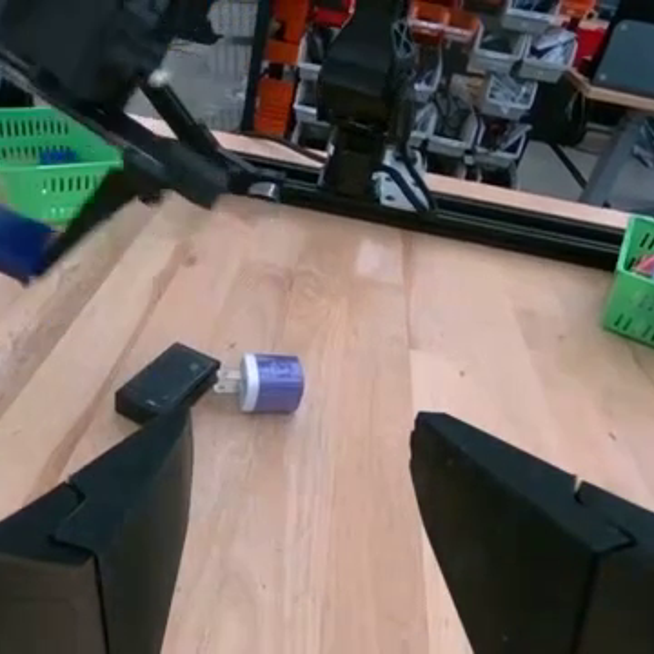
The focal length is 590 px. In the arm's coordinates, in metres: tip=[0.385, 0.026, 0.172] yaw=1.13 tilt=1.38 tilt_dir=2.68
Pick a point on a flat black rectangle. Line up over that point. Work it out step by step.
Flat black rectangle: at (164, 380)
Where the gripper would land: below the image
Offset right in the image ≈ -0.041 m
Offset up in the image ≈ 0.196 m
Image right, in the arm's axes = (cos(yaw), sin(yaw)) = (cos(1.13), sin(1.13)) = (0.427, 0.904)
Image up, in the arm's axes = (-sin(yaw), cos(yaw)) = (-0.904, 0.427)
Move = offset right * image right + offset up * image up = -0.041 * (0.427, 0.904) + 0.196 * (-0.904, 0.427) = (-0.195, 0.047) m
New position = tip + move = (0.385, 0.026) + (-0.195, 0.047) = (0.190, 0.073) m
Distance to move = sqrt((-0.195)^2 + 0.047^2) = 0.201 m
Lined up already (within 0.02 m)? 0.201 >= 0.02, so no
